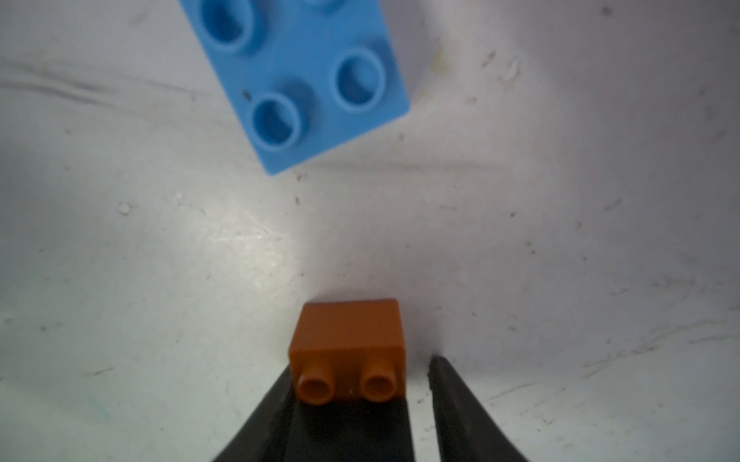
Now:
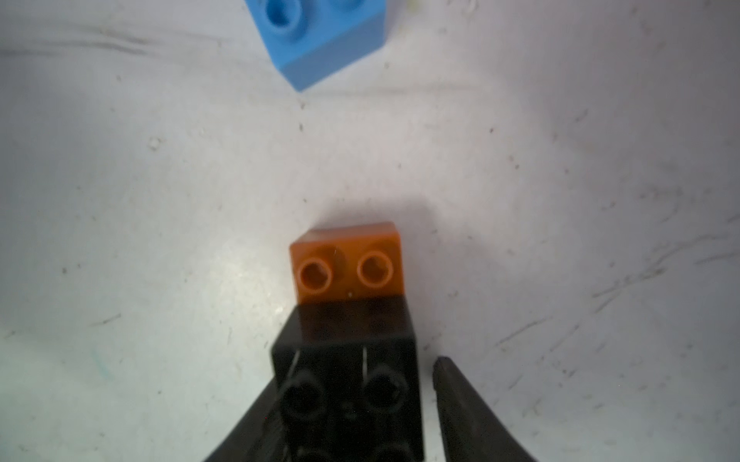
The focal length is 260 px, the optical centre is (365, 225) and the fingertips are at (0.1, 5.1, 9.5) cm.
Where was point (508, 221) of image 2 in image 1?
[516, 301]
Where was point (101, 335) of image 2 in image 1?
[95, 384]
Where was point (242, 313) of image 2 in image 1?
[239, 371]
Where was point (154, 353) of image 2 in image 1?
[152, 399]
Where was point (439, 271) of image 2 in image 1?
[439, 341]
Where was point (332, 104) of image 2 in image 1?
[334, 177]
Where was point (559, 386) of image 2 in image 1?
[538, 431]
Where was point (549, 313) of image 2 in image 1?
[539, 378]
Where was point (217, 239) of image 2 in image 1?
[208, 306]
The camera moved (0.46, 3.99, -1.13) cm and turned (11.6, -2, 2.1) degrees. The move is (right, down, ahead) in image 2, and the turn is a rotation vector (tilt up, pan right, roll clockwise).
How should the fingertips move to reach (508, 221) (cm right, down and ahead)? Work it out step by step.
Match in image 1: (516, 301)
Lens distortion: small
With the camera's turn undone = (516, 301) rotated by (-11.6, 2, -2.1) degrees = (546, 359)
Disparity in y = 359 - 221 = 138 px
Pixels from centre = 359 - 225 = 134 px
Depth = (focal length · move down - pixels from centre · move ahead) / disparity = (260 · 3.99 - 134 · (-1.13)) / 138 = (1037.4 - (-151.42)) / 138 = 1188.82 / 138 = 8.6 cm
Right of the camera = (x - centre x) · depth / focal length = (508 - 365) · 8.6 / 260 = 4.7 cm
Down from the camera = (y - centre y) · depth / focal length = (221 - 225) · 8.6 / 260 = -0.1 cm
From the fingertips = (right, down, depth) - fingertips = (4.7, -0.1, 8.6) - (0.1, 5.1, 9.5) = (4.6, -5.2, -0.9) cm
Between the fingers? no
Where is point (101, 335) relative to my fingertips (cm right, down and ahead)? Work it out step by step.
Match in image 1: (95, 384)
Lens distortion: small
With the camera's turn undone = (95, 384) rotated by (-11.6, 2, -2.1) degrees = (78, 471)
Disparity in y = 471 - 335 = 136 px
Pixels from centre = 471 - 225 = 246 px
Depth = (focal length · move down - pixels from centre · move ahead) / disparity = (260 · 3.99 - 246 · (-1.13)) / 136 = (1037.4 - (-277.98)) / 136 = 1315.38 / 136 = 9.7 cm
Right of the camera ≈ -9.9 cm
Down from the camera ≈ 3.8 cm
From the fingertips = (right, down, depth) - fingertips = (-9.9, 3.8, 9.7) - (0.1, 5.1, 9.5) = (-10.0, -1.3, 0.2) cm
Between the fingers? no
